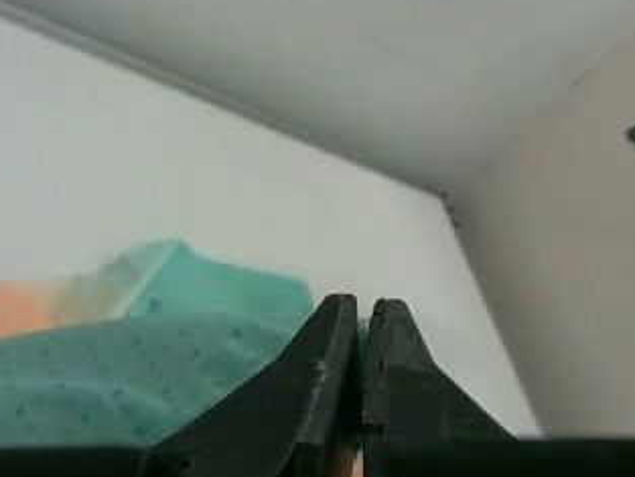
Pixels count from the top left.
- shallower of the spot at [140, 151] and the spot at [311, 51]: spot at [140, 151]
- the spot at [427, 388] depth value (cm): 9.6
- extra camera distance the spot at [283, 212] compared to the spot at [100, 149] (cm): 12.7
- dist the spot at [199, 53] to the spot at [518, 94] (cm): 48.2
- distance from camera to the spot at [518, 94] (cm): 116.3
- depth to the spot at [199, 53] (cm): 97.1
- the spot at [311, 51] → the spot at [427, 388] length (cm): 94.9
